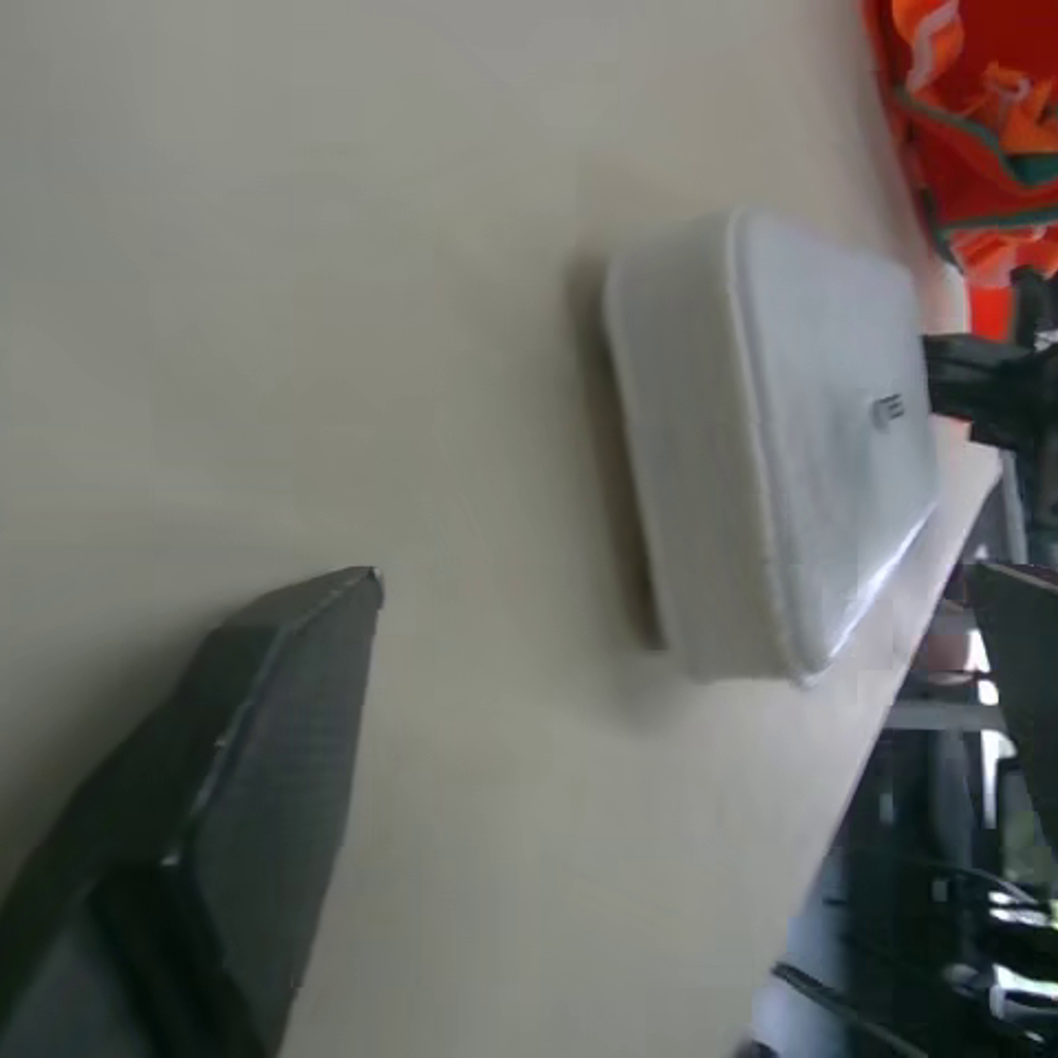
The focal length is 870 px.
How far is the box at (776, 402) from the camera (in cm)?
14.5
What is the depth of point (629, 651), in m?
0.155
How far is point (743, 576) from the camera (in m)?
0.145
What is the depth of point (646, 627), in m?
0.160
